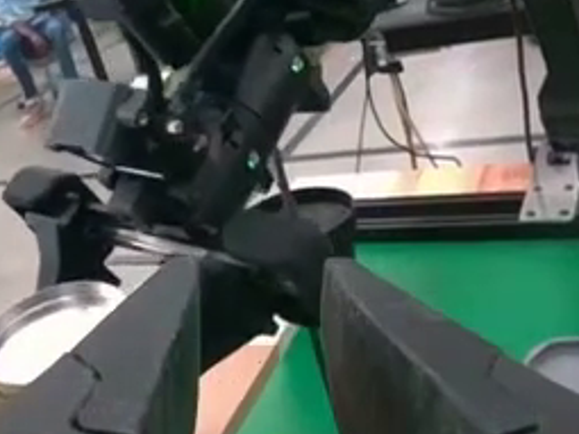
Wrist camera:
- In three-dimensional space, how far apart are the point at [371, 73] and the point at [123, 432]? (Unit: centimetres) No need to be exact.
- 129 cm.
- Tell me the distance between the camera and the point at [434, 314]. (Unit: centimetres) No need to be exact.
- 9 cm.
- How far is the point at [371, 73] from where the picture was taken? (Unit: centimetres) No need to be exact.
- 131 cm.
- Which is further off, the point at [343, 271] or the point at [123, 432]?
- The point at [343, 271].
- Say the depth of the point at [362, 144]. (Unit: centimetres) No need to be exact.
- 308 cm.
